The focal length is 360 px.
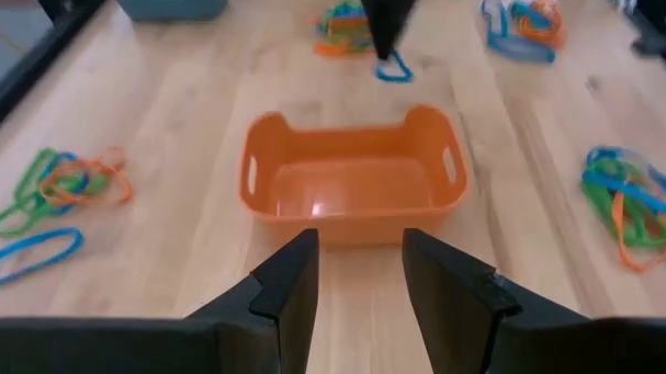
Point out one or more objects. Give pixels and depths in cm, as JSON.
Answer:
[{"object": "basket", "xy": [351, 177], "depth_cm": 30.8}]

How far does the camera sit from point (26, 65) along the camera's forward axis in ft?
1.376

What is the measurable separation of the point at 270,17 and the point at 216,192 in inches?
11.69

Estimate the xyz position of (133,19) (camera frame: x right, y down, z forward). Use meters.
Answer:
(-0.279, -0.234, 0.489)

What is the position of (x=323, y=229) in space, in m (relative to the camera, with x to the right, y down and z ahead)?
(-0.007, 0.028, 0.236)

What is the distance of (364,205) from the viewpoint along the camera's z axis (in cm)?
29.0

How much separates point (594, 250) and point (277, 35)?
409mm

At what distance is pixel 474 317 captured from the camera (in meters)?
0.065

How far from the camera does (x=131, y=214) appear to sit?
0.300 metres

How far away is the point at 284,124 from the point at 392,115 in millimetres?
122

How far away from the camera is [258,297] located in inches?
2.53

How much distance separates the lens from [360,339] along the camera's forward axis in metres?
0.232

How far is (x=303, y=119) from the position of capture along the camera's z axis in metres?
0.361

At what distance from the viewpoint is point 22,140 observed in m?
0.360

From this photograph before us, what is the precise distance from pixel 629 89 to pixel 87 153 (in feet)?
1.811

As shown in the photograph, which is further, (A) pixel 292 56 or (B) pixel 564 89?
(A) pixel 292 56

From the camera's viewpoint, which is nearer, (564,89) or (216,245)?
(216,245)

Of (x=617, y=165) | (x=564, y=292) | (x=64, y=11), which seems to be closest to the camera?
(x=564, y=292)
